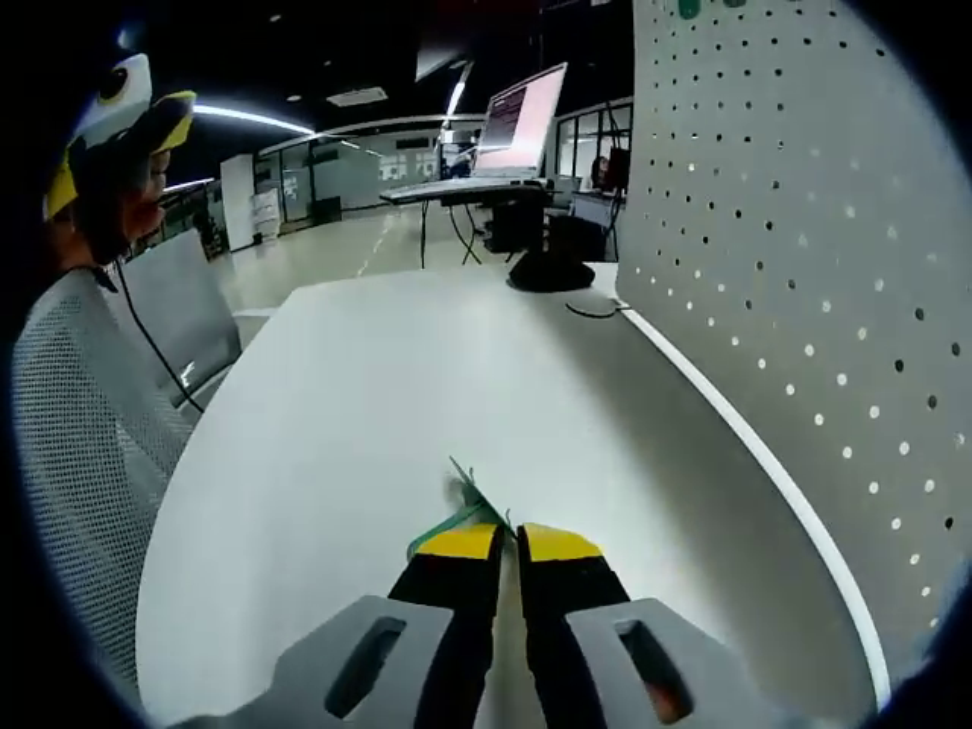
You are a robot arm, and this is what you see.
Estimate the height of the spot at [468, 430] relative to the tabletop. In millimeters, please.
0 millimetres
